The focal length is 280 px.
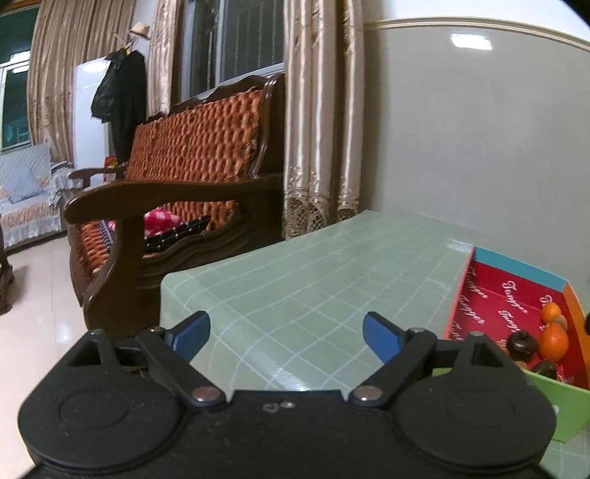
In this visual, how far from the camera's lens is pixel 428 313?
0.906ft

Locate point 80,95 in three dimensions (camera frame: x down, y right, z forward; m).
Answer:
(-1.545, -2.104, 1.819)

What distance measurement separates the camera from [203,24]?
4.238 ft

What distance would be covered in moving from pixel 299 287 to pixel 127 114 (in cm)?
201.9

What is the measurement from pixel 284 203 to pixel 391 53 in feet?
1.701

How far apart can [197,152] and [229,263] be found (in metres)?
0.755

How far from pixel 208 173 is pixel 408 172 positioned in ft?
2.083

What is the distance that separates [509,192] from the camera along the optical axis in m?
0.447

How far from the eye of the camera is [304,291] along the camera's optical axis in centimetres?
31.9

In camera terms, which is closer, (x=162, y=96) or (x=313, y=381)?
(x=313, y=381)

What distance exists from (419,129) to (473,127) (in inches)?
5.53

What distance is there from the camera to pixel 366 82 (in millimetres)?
622

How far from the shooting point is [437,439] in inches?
1.58

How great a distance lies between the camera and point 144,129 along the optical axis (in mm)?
1518

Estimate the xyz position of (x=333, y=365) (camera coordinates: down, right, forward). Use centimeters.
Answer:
(9.5, 3.6, 21.0)

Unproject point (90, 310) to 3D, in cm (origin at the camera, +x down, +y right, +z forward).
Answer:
(13.7, -44.3, 48.4)

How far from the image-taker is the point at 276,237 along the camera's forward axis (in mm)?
813

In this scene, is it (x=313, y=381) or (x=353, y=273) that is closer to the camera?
(x=313, y=381)

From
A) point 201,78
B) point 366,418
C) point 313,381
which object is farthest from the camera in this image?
point 201,78

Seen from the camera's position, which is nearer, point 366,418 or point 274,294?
point 366,418

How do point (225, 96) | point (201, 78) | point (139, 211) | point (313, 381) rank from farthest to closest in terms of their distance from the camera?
1. point (201, 78)
2. point (225, 96)
3. point (139, 211)
4. point (313, 381)

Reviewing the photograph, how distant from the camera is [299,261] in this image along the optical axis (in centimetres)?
39.5

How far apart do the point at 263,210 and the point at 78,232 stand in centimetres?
73.9
